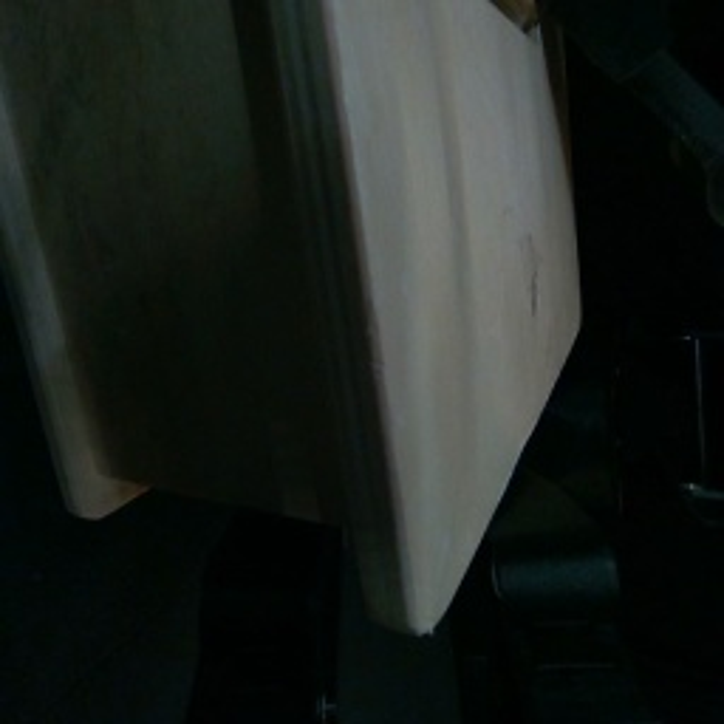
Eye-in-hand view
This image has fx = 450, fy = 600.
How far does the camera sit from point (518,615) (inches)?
2.8in
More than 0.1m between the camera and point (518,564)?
no
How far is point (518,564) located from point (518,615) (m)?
0.006m
